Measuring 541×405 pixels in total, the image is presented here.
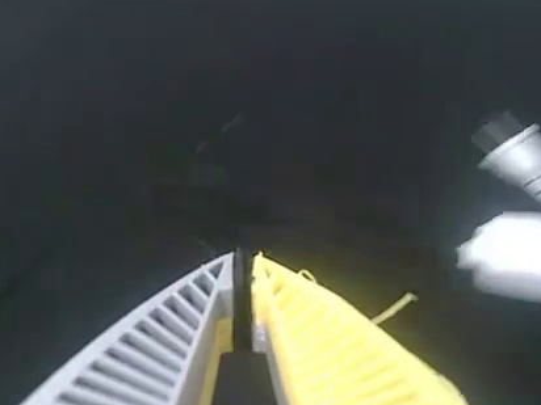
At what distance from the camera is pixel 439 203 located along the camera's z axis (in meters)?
0.281

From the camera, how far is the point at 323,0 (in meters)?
0.356

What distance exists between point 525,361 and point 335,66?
179mm

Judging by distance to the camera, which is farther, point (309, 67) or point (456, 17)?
point (456, 17)

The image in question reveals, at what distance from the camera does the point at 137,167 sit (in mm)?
286

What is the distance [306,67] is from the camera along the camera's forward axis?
1.074 feet

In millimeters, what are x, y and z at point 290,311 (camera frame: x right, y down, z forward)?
(4, 19, 108)

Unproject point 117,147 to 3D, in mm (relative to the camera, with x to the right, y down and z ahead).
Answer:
(-74, -27, 292)

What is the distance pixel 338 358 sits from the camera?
0.095m

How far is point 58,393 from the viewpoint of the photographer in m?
0.085

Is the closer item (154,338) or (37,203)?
(154,338)

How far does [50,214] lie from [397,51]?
206 millimetres

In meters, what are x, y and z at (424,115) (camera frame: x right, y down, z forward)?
(0.083, -0.046, 0.314)

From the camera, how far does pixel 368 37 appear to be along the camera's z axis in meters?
0.344

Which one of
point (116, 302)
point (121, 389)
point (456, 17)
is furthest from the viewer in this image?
point (456, 17)

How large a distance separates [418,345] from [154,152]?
0.492 ft

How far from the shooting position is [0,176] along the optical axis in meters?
0.278

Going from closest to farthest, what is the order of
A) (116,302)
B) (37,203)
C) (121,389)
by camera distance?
1. (121,389)
2. (116,302)
3. (37,203)

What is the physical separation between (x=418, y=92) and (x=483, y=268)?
0.365 ft

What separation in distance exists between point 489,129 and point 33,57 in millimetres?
243

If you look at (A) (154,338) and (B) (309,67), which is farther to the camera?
(B) (309,67)

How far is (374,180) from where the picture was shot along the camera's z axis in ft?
0.949

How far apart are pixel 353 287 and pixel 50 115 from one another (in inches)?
6.67
